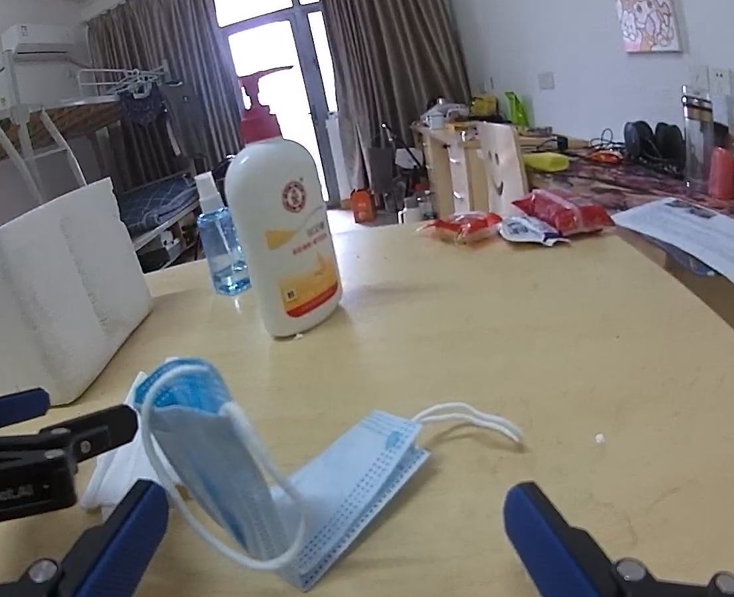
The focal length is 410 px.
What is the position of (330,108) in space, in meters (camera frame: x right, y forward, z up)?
(-0.293, 3.427, 1.746)

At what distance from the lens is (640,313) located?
27.0cm

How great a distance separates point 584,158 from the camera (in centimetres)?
92.2

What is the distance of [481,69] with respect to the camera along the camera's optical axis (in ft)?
8.604

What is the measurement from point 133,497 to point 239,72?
3991 millimetres

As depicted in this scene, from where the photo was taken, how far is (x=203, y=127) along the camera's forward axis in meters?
3.223

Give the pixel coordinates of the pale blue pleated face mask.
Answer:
(307, 485)

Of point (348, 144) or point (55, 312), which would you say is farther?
point (348, 144)

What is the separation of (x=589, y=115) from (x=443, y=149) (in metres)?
1.089

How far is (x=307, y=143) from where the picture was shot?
357.7cm

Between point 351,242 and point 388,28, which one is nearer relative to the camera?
point 351,242

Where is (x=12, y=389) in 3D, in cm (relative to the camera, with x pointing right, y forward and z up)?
(-32.0, 25.7, -6.6)

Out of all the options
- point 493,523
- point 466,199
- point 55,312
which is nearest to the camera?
point 493,523

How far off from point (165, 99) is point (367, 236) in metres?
3.167

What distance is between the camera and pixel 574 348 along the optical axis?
0.243 m

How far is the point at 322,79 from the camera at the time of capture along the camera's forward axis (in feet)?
10.873

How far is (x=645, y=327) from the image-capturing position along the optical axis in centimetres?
25.3

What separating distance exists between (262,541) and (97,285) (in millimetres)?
307
